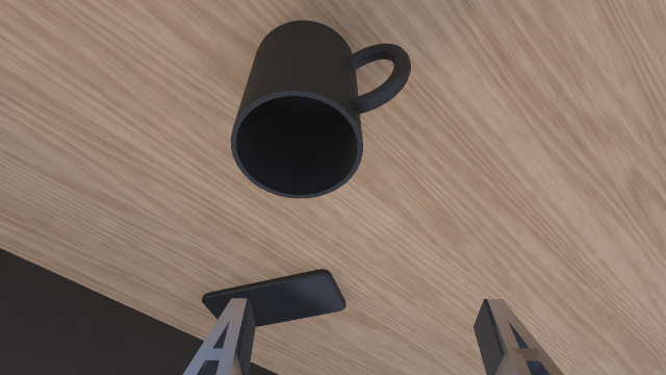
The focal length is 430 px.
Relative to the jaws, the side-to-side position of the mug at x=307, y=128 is 2.9 cm left.
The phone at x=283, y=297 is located 37.4 cm from the end effector's fingertips.
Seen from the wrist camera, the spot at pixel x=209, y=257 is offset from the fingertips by 14.0 cm left.
